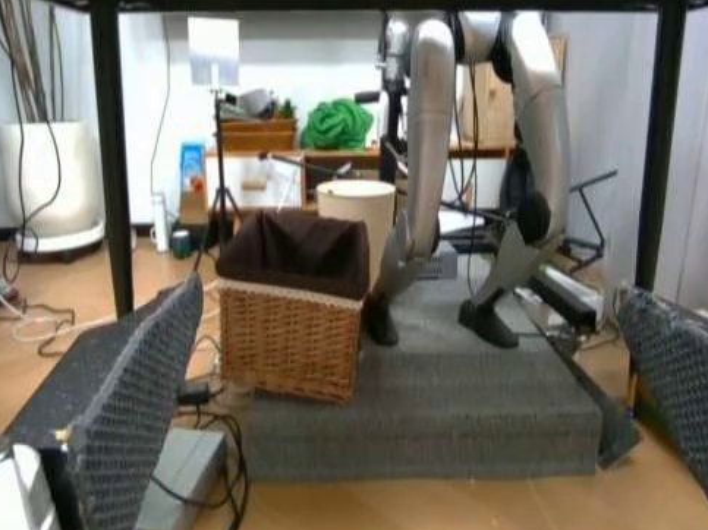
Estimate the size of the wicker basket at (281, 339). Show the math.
Real size ≈ 29.2 cm
Opposite edges: (221, 329), (357, 352)
Apparent size = √((357 - 221)² + (352 - 329)²) = 138 px
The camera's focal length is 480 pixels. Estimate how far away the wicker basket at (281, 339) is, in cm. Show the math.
Distance = focal length · real size / apparent size = 480 · 29.2 / 138 = 101.6 cm
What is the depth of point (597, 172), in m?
2.00
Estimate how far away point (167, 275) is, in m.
2.13
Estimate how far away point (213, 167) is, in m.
2.32
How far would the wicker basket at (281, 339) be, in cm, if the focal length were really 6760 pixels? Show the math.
Distance = focal length · real size / apparent size = 6760 · 29.2 / 138 = 1430.4 cm
